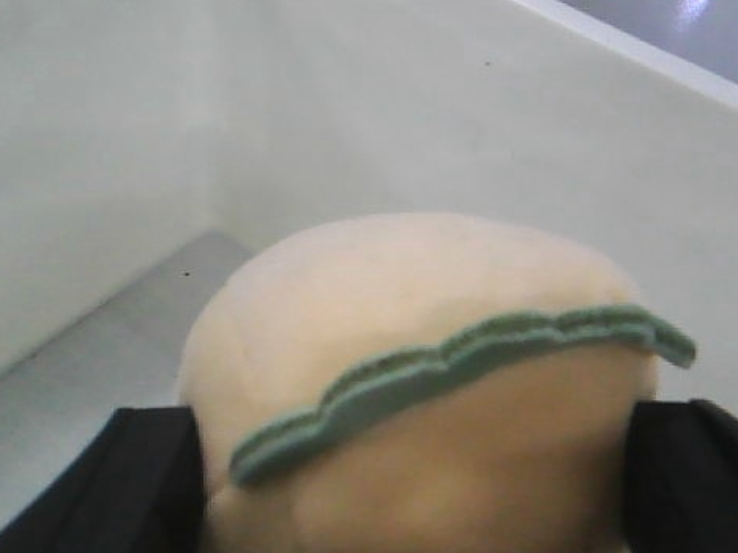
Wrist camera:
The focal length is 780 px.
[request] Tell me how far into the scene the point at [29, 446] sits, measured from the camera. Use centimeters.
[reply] Around 33.4 cm
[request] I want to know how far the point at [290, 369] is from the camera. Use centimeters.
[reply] Around 9.1 cm
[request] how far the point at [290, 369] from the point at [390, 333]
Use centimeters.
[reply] Around 1.2 cm
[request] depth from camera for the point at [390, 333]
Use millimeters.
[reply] Around 90 mm
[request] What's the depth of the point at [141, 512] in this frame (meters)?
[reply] Around 0.081 m
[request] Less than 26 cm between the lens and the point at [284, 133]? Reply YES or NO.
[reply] NO
